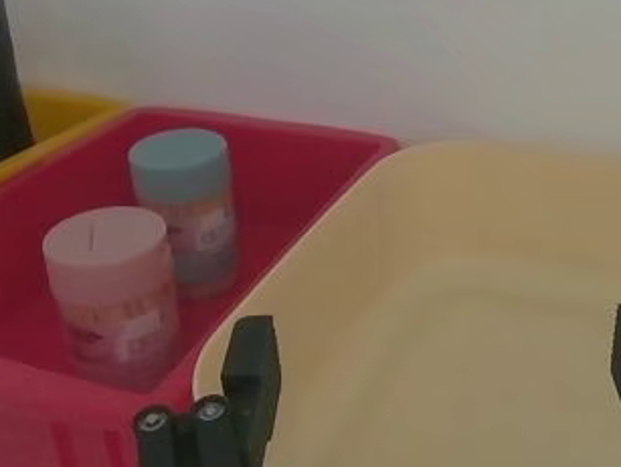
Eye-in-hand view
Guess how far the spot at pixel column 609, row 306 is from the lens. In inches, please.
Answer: 15.9
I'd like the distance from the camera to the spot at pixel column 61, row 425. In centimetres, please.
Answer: 28.7
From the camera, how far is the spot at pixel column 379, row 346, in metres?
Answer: 0.392
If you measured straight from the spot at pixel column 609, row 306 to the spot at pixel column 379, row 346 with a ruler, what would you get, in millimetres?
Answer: 124
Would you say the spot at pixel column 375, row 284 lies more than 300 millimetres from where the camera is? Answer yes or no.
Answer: yes
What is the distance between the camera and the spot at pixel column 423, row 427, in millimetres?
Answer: 349
